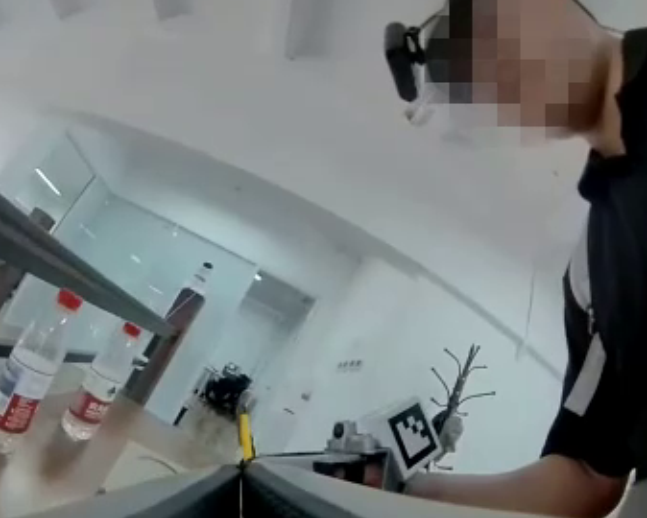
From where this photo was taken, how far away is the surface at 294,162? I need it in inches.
approx. 84.1in

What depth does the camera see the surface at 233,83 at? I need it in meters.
approx. 2.361m

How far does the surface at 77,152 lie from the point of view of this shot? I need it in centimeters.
approx. 297.5cm

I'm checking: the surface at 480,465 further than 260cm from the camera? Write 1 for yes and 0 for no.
0

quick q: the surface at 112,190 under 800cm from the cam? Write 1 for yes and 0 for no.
1

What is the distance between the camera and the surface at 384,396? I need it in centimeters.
approx. 186.0cm

